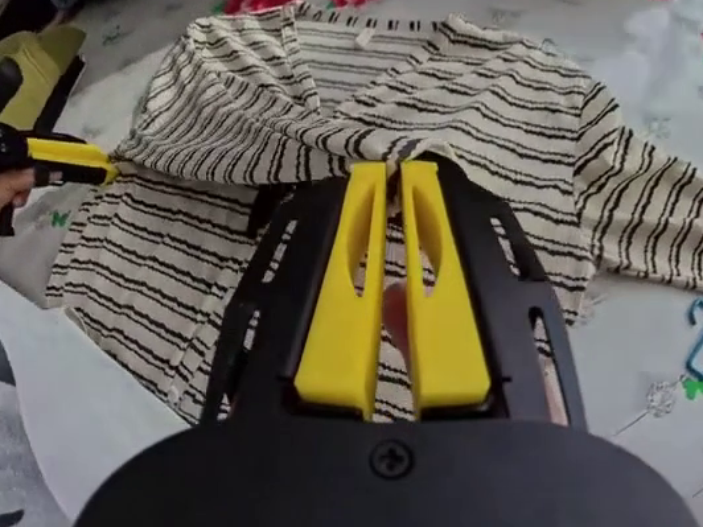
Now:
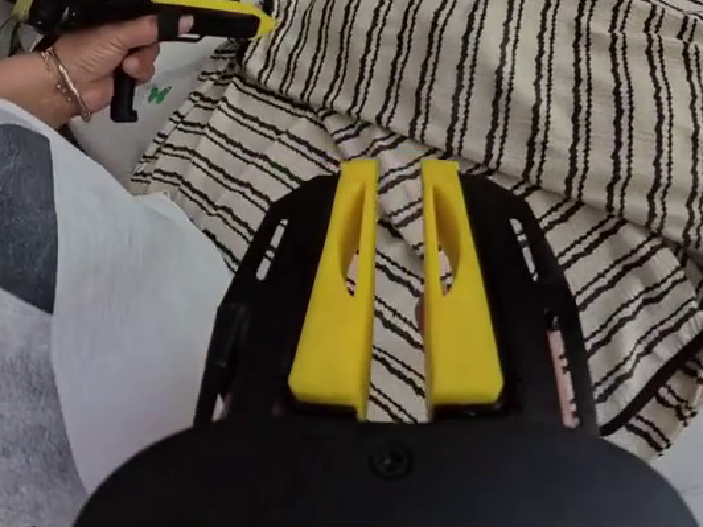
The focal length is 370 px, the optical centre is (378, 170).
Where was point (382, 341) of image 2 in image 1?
hidden
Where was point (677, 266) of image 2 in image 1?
hidden
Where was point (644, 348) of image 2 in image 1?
hidden
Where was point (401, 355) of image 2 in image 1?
hidden
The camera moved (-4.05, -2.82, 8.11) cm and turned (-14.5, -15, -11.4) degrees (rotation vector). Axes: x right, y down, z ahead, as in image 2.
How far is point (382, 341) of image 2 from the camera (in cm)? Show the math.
In image 1: hidden, so can't triangulate
Estimated depth ≈ 22.4 cm
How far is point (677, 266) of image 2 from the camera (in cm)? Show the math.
In image 1: hidden, so can't triangulate
Estimated depth ≈ 18.0 cm
